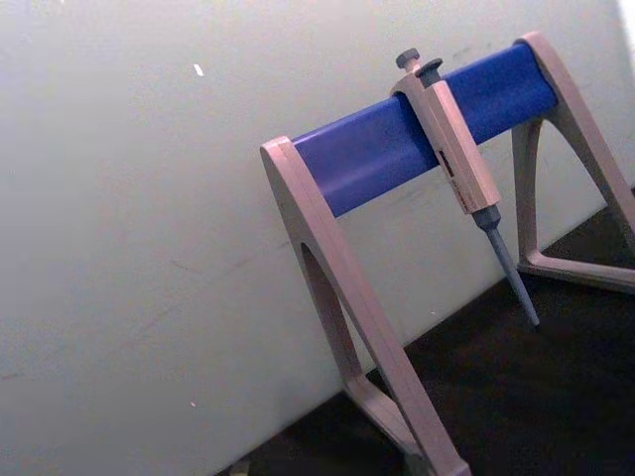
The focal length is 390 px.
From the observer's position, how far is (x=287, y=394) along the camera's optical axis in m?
0.45

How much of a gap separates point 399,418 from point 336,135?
266 millimetres

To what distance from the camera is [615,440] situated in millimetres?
266

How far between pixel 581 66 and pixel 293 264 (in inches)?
19.19

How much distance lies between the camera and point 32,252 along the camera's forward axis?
1.141 ft

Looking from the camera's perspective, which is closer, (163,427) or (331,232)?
(331,232)

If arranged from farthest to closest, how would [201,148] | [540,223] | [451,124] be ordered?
[540,223], [201,148], [451,124]

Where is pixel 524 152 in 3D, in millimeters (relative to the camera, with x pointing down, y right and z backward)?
(-80, 205, -389)

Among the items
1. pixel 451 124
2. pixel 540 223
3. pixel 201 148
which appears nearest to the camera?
pixel 451 124

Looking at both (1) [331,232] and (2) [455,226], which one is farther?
(2) [455,226]

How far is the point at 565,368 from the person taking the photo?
336mm

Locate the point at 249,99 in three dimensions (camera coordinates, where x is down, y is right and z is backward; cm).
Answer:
(-13.2, -7.0, -39.0)

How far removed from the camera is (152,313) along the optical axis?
39.0cm

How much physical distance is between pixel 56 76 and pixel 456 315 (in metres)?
0.49

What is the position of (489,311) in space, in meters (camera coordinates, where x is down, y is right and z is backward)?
(0.094, 0.201, -0.459)

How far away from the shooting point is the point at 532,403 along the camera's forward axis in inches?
12.72

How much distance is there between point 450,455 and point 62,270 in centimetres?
36.5

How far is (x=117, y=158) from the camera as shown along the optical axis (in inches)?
14.14

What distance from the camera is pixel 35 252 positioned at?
0.35 metres

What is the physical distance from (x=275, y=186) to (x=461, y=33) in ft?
1.07

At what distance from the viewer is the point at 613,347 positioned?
12.98 inches

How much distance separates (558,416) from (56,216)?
1.492 feet

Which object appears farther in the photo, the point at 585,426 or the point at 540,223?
the point at 540,223
